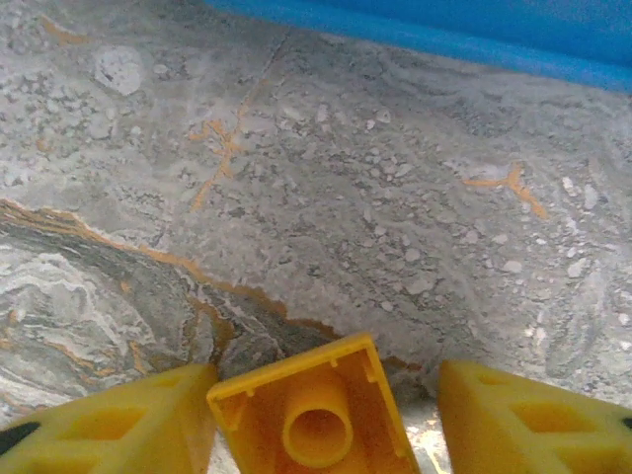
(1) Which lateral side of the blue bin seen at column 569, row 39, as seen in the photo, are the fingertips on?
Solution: Left.
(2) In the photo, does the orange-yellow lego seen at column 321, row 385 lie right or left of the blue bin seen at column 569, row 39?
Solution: Left.
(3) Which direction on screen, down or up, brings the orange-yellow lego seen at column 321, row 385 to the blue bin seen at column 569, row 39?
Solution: Up.
